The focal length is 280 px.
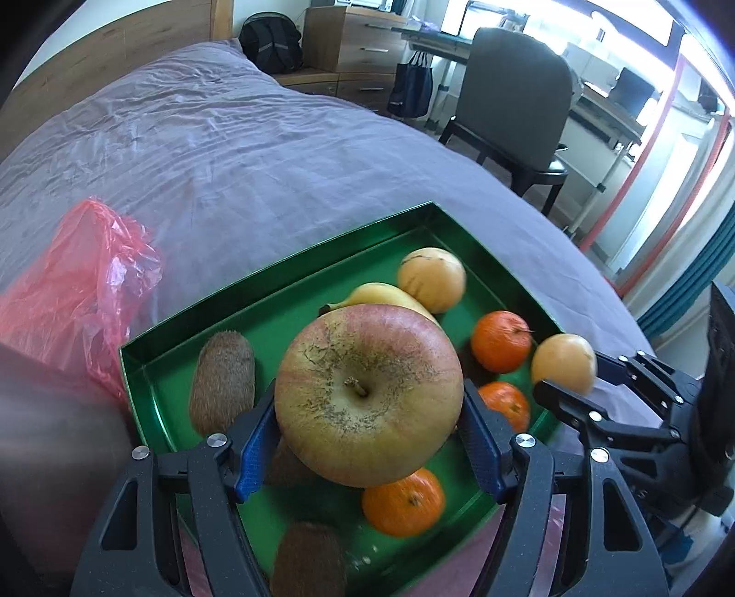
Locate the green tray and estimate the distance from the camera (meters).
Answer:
(275,270), 0.193 meters

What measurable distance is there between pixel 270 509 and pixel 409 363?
13.5cm

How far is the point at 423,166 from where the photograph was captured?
0.351m

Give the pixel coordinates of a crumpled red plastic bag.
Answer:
(78, 294)

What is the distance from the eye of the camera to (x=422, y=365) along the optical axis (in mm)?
83

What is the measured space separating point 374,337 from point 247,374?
9.5 centimetres

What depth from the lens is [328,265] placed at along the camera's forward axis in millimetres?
228

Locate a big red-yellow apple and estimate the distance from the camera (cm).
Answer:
[367,394], 8.0 cm

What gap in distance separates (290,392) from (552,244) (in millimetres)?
358

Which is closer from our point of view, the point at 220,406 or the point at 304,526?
the point at 304,526

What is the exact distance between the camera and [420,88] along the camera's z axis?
1.159 metres

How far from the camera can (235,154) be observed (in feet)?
1.030

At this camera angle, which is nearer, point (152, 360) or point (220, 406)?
point (220, 406)

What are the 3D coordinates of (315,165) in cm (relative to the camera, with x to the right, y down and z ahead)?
(-6.5, -17.8, 31.1)

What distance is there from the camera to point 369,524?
134 mm

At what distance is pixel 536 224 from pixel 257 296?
34.8cm

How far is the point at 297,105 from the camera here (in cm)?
46.9

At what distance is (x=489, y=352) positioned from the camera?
7.26 inches

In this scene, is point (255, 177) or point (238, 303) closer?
point (238, 303)

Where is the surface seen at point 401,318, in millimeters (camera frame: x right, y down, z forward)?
(11, 3, 94)
